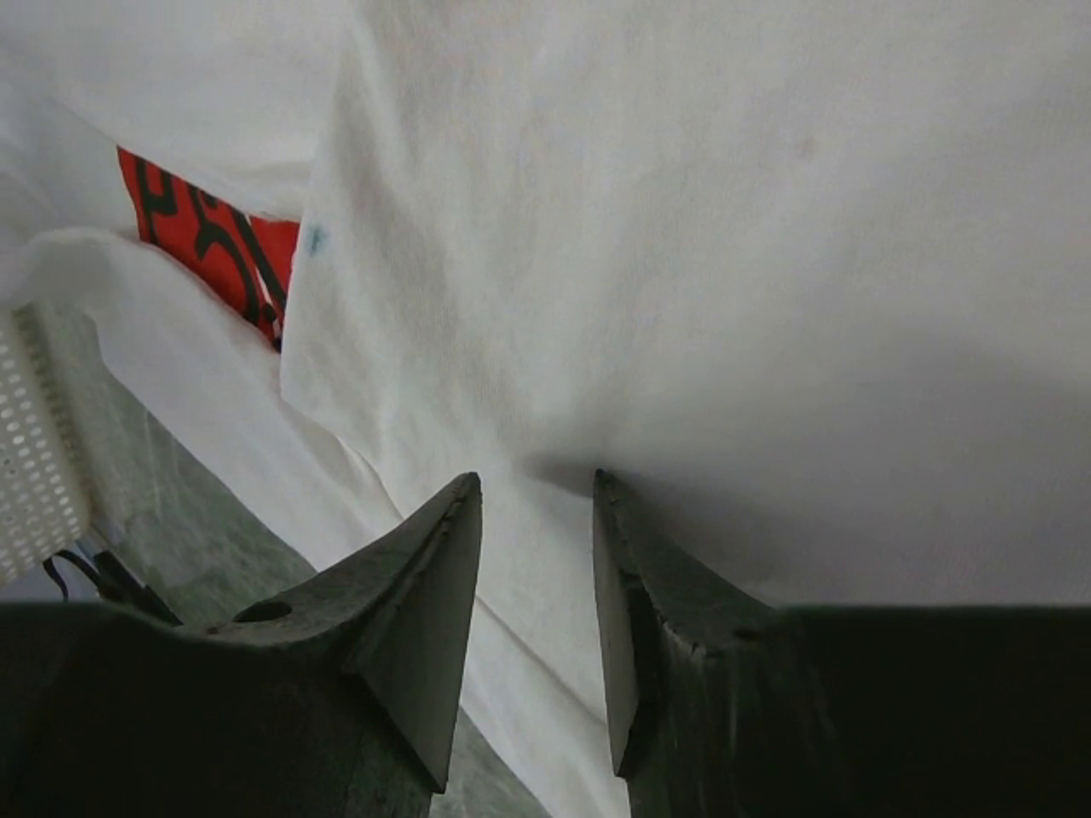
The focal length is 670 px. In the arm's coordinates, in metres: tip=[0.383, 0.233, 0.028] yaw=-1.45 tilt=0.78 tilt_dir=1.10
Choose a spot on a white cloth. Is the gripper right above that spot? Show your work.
White cloth: at (744, 256)
Spot straight below the gripper: (569, 466)
Gap right in the picture ≈ 0.037 m
Gap up in the picture ≈ 0.056 m
Picture right, in the arm's axes = (cos(yaw), sin(yaw)) = (cos(-1.45), sin(-1.45)) = (0.121, -0.993)
Picture up, in the arm's axes = (-sin(yaw), cos(yaw)) = (0.993, 0.121)
Move = gap right × picture right + gap up × picture up = 0.037 × (0.121, -0.993) + 0.056 × (0.993, 0.121) = (0.060, -0.030) m
New position = tip + move = (0.383, 0.233) + (0.060, -0.030) = (0.443, 0.203) m
Length of the move = √(0.060² + (-0.030)²) = 0.067 m
Lined up (within 0.02 m)? 0.067 ≥ 0.02, so no
